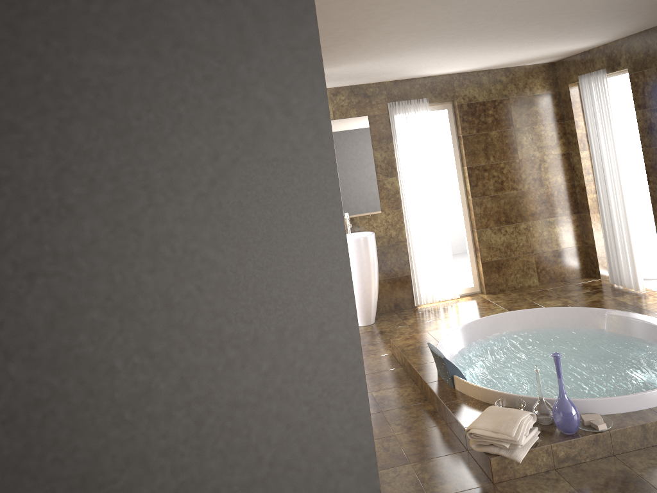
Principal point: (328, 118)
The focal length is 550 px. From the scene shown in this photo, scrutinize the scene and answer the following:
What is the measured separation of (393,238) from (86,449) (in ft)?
14.4

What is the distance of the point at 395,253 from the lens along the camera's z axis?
6.06 metres

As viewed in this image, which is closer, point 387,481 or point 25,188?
point 25,188

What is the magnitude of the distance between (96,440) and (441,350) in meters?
2.85

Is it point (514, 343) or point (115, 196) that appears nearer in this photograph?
point (115, 196)

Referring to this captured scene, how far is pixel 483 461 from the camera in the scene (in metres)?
2.89

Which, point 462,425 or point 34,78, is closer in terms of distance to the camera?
point 34,78

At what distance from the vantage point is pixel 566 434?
292 centimetres

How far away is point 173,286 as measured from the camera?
2.07 metres

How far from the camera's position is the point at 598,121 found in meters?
5.81

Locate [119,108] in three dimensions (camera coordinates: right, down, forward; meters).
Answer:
(-0.79, -0.04, 2.10)

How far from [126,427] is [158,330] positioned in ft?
1.15

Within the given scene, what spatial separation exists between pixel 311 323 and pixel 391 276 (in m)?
4.07

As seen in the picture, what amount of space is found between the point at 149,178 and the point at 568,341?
367 cm

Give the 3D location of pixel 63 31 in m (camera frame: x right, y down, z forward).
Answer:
(-1.00, -0.33, 2.10)

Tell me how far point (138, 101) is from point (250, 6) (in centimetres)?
57

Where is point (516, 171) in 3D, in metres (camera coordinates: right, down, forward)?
(2.15, 0.60, 6.34)

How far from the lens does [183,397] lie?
2040 mm

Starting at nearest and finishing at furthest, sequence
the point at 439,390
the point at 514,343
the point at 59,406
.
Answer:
the point at 59,406 → the point at 439,390 → the point at 514,343

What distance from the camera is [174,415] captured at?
2.03m

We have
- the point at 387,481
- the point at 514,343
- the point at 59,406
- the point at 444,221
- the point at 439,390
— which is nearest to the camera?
the point at 59,406

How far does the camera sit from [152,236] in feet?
6.81

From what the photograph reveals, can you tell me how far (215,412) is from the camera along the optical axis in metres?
2.05
